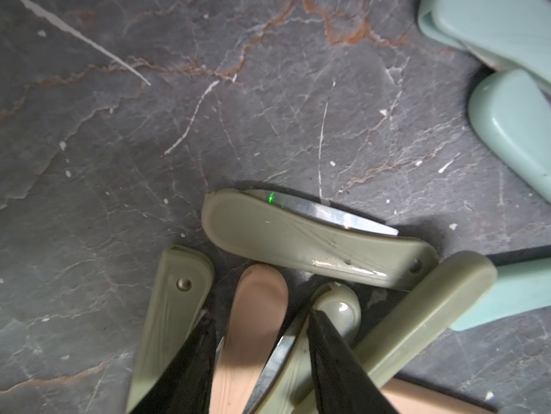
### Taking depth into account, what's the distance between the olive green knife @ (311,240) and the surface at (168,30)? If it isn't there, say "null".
8.9 cm

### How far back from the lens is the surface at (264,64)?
8.3 cm

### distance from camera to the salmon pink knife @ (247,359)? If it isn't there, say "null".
9.9 cm

